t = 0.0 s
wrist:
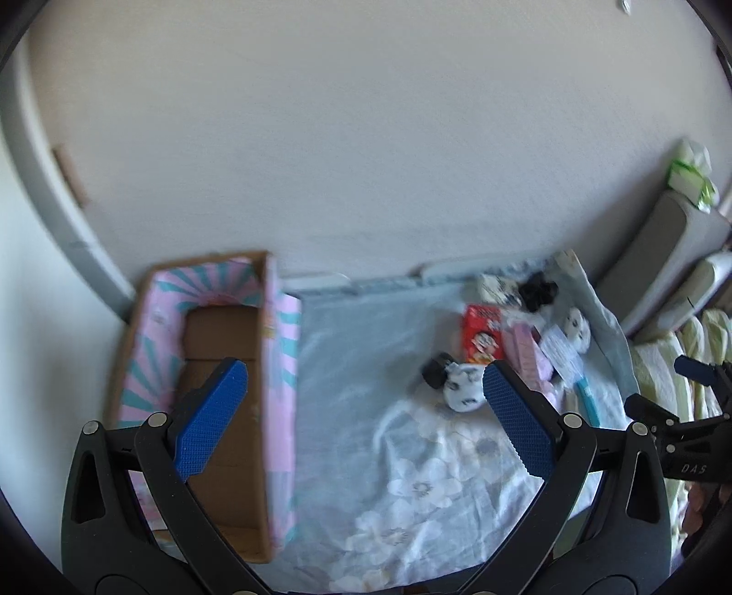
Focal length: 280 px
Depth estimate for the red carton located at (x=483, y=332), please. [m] 0.338 metres
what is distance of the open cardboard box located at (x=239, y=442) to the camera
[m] 0.300 metres
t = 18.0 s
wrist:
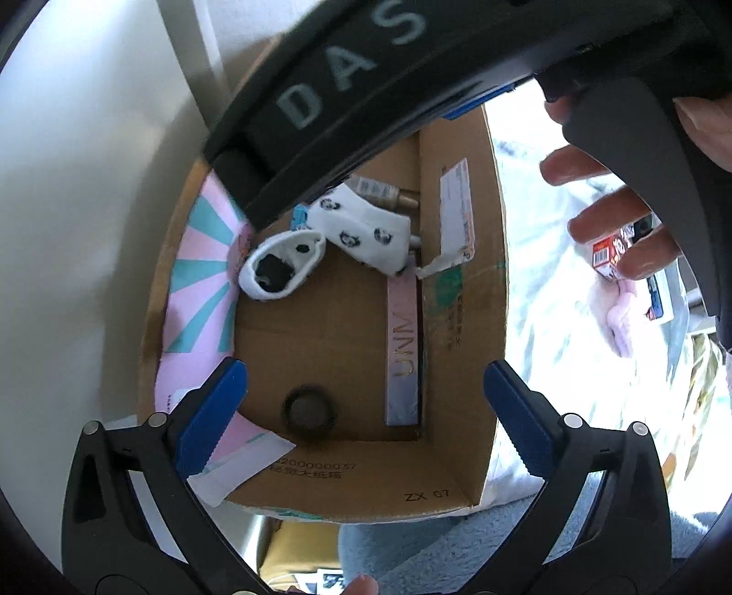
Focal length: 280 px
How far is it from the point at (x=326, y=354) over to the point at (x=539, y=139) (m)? 0.376 metres
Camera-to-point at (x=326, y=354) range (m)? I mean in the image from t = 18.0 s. 0.215 metres
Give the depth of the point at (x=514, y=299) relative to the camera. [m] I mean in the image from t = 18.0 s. 0.276 metres
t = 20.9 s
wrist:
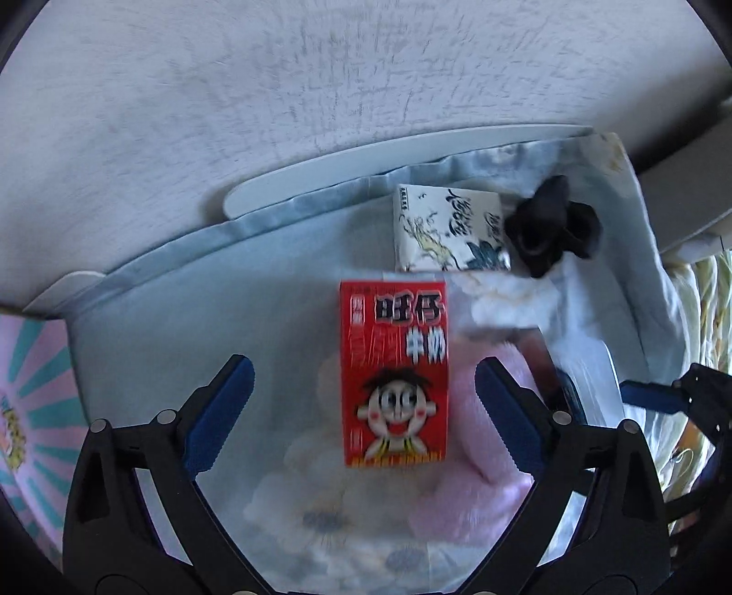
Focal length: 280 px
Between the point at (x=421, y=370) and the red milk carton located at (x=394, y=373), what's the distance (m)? 0.012 metres
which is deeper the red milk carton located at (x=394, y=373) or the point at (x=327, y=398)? the point at (x=327, y=398)
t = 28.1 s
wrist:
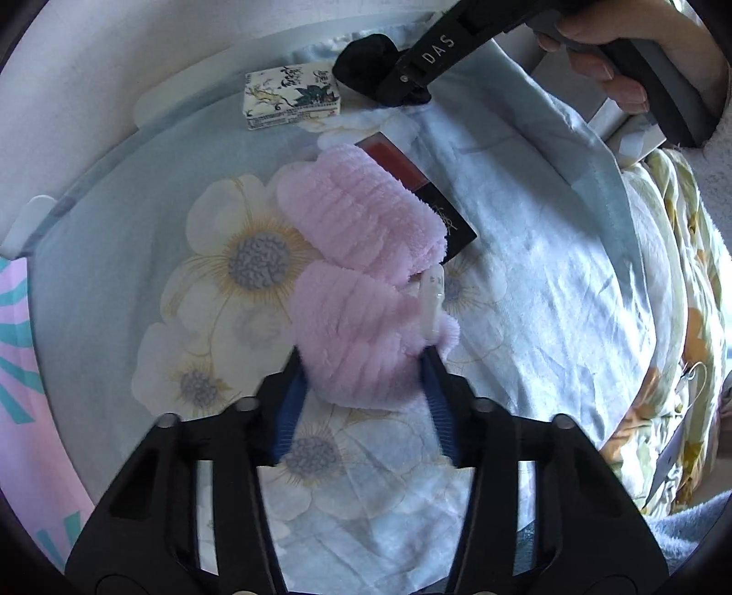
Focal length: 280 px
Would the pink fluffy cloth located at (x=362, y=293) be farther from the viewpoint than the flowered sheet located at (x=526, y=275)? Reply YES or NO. NO
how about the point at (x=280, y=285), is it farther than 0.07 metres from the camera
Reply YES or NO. YES
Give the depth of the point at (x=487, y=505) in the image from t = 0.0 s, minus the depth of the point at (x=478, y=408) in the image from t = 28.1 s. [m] 0.157 metres
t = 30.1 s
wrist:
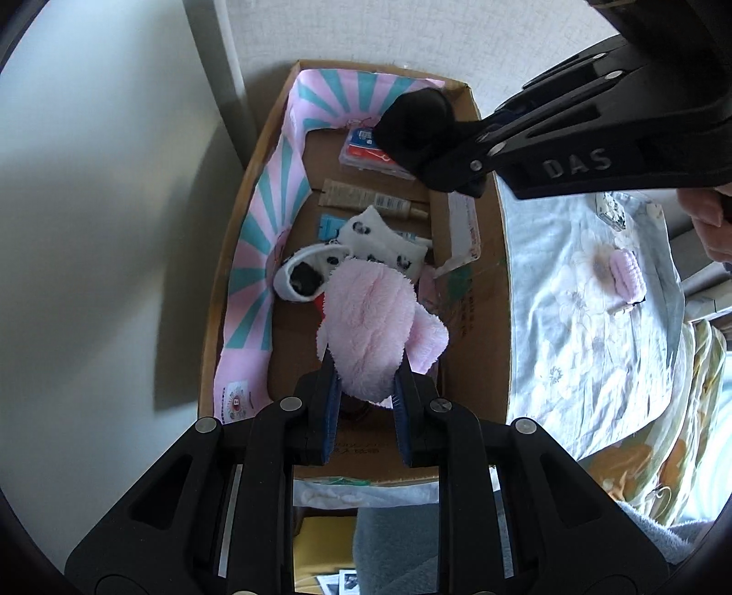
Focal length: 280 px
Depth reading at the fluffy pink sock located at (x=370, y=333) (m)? 0.110 metres
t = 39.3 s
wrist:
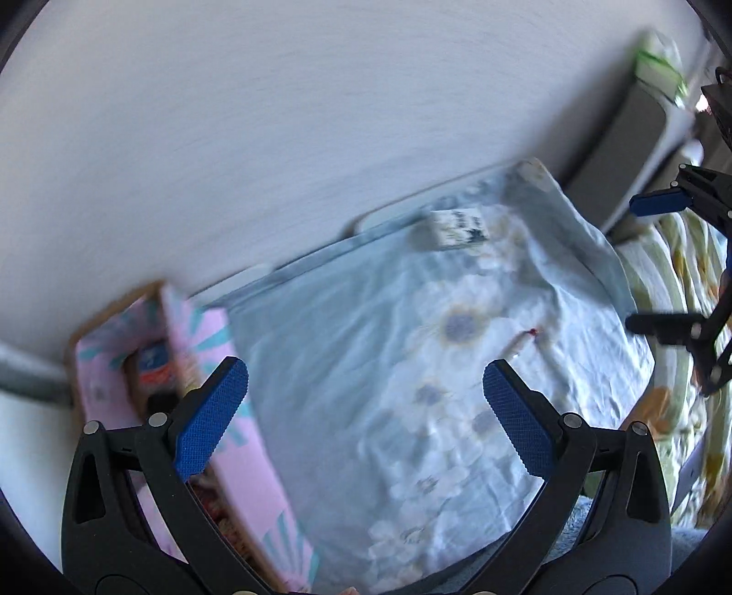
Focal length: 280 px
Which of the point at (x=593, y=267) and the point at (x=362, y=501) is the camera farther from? the point at (x=593, y=267)
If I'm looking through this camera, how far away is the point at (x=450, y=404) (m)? 0.276 metres
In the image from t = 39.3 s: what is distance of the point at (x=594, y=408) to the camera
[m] 0.258 metres
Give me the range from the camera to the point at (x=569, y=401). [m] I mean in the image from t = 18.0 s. 0.254 metres
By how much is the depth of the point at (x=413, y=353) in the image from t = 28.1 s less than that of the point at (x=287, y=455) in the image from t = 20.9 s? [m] 0.029 metres
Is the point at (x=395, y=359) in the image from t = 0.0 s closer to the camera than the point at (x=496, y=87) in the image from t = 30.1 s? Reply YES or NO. NO
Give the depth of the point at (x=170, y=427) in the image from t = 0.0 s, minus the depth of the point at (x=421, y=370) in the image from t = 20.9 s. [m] -0.058 metres
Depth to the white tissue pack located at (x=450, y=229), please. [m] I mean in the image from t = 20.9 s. 0.140 metres
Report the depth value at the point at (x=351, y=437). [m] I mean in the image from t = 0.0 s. 0.298 metres
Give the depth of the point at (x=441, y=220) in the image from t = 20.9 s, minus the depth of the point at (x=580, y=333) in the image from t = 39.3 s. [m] -0.161 metres
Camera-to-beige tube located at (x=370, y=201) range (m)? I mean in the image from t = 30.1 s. 0.298 metres
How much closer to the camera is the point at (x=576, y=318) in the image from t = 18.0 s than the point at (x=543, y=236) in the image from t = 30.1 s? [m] 0.049 metres
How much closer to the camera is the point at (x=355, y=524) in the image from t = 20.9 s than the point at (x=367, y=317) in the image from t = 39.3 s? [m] 0.179 metres
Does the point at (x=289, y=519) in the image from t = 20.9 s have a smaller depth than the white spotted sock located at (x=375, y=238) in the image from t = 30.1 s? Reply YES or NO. YES
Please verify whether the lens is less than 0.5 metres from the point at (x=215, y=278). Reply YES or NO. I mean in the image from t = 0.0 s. YES
